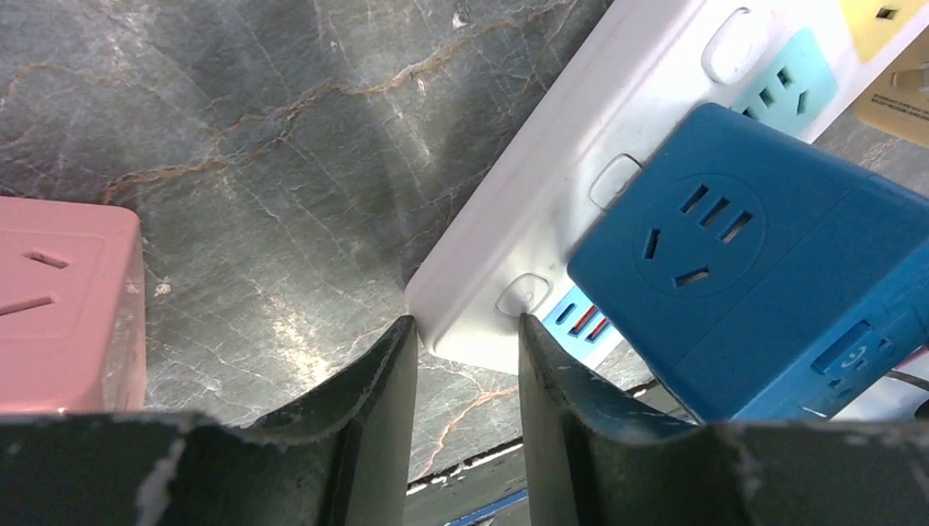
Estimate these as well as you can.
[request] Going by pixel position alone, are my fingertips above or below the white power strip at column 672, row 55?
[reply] In the picture, the fingertips are below the white power strip at column 672, row 55.
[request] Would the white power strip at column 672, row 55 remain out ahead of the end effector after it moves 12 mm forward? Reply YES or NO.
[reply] YES.
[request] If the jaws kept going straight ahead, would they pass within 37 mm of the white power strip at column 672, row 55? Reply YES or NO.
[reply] NO.
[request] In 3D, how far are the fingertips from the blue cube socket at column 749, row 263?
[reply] Around 80 mm, I'd say.
